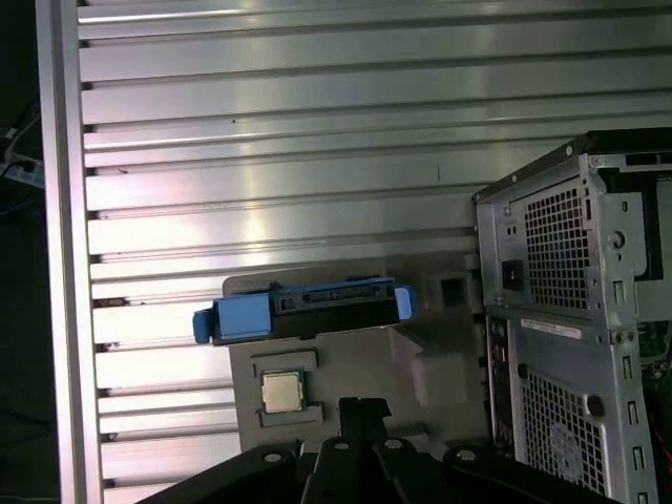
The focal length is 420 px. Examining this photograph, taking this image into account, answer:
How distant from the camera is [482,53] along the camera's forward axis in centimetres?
39.2

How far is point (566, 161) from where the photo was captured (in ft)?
0.77

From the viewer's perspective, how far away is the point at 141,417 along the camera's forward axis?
370mm

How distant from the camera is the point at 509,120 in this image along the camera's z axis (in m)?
0.39

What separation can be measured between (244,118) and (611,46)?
357 mm

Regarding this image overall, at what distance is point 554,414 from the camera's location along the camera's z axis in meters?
0.27

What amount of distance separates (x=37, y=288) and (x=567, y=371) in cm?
135.8

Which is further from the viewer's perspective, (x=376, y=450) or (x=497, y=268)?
(x=497, y=268)

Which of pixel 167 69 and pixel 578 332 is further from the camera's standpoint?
pixel 167 69

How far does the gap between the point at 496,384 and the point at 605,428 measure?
140mm

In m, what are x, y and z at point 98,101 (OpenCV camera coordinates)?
(-0.217, -0.143, 0.380)

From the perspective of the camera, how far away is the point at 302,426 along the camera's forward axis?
1.173 feet

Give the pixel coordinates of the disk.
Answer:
[315,305]

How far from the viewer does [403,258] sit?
37.9 cm

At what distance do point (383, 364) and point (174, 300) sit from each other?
19.6 cm

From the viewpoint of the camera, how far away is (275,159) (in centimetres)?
38.3

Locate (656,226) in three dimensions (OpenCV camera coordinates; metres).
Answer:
(0.167, -0.016, 0.213)

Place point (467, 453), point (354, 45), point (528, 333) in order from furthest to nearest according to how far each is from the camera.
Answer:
point (354, 45) → point (528, 333) → point (467, 453)
